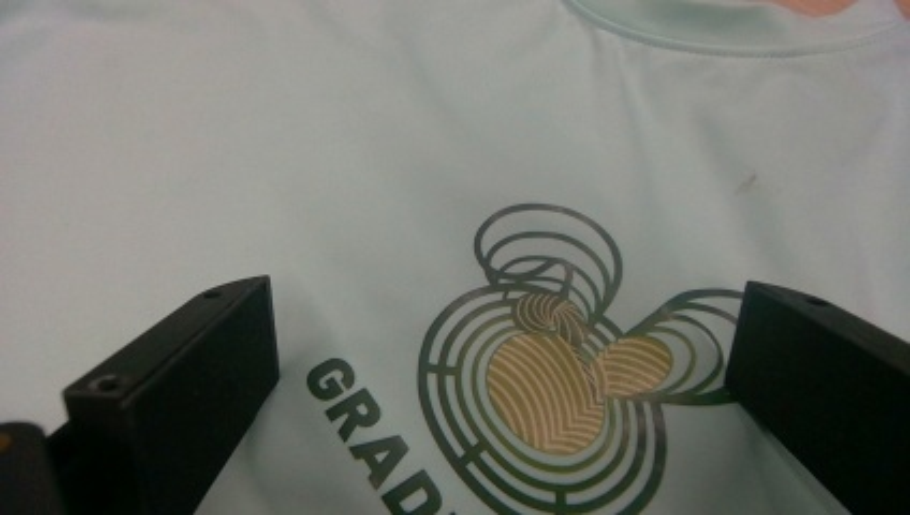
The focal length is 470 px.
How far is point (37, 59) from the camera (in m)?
0.14
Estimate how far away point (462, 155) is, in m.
0.12
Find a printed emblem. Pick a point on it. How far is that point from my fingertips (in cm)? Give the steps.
Where the fingertips would meet: pixel (491, 284), depth ~ 11.2 cm
Printed emblem: pixel (544, 385), depth ~ 9.3 cm
Forward = object depth - fingertip depth = 9.3 - 11.2 = -1.9 cm
Right of the fingertips ~ 0.9 cm
Down from the fingertips ~ 1.9 cm
Straight-line distance = sqrt(forward**2 + right**2 + down**2) = sqrt((-1.9)**2 + 0.9**2 + 1.9**2) = 2.8 cm
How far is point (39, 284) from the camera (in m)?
0.10
